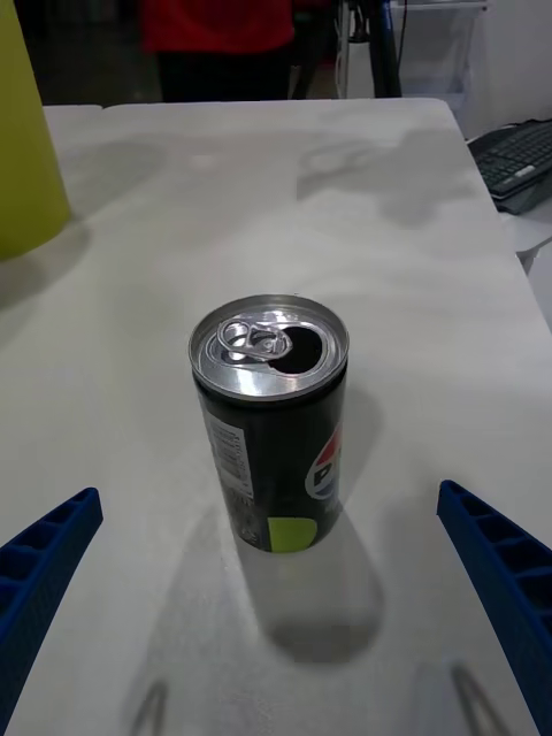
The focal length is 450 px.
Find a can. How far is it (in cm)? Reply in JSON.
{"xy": [270, 392], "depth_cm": 13.3}
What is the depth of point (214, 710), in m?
0.16
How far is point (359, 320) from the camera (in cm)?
32.2
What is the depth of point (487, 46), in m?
1.91
